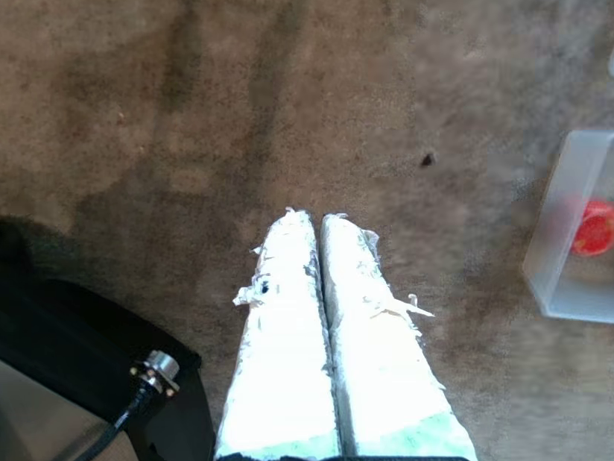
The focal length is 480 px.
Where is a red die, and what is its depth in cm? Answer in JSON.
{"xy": [596, 227], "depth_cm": 44.3}
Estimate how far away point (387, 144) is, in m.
0.470
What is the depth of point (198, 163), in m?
0.484
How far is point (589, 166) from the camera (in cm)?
41.6
